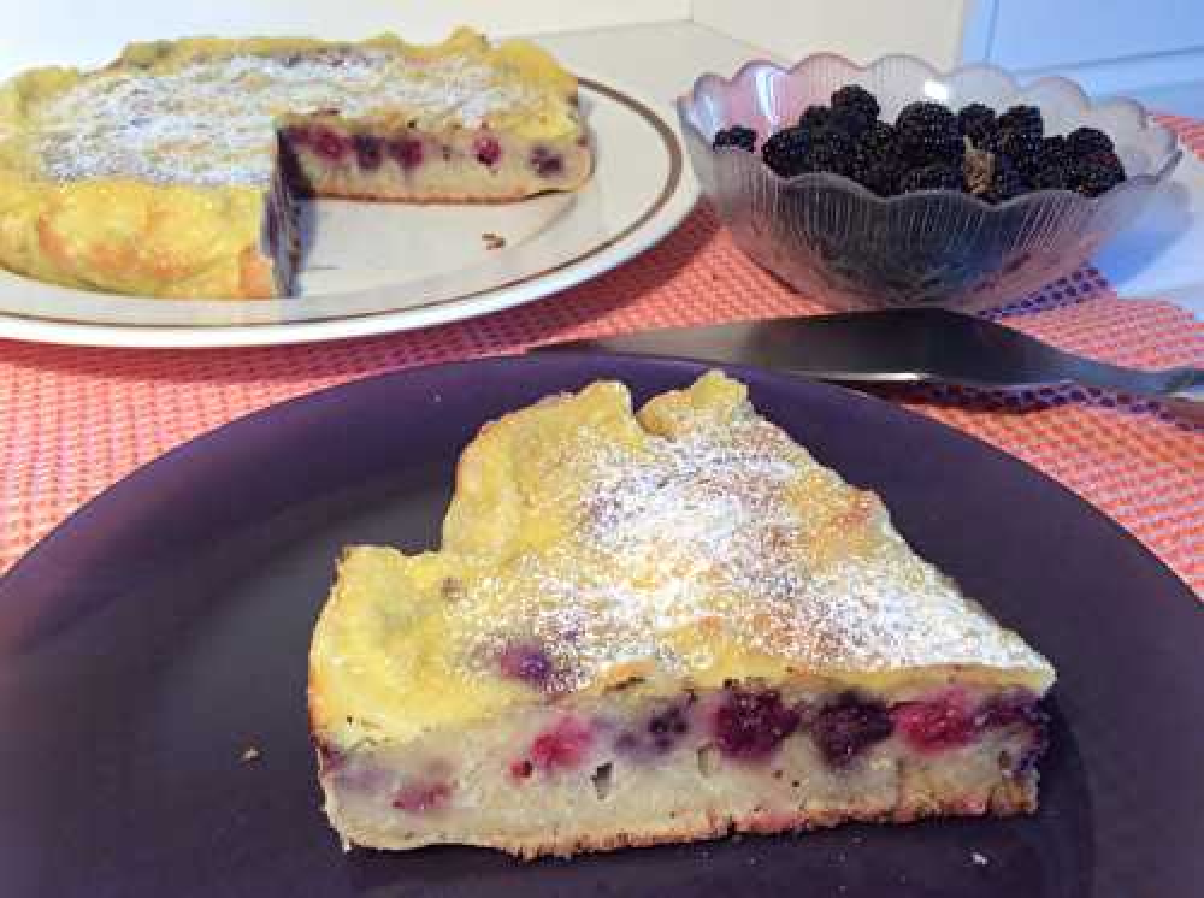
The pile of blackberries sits twenty-one inches from the camera.
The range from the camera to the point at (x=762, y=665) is sixteen inches.
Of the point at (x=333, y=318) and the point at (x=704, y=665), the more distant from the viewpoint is the point at (x=333, y=318).
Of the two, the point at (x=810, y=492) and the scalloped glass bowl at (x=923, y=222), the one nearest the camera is the point at (x=810, y=492).
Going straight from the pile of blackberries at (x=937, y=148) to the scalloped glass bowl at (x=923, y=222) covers one inch.
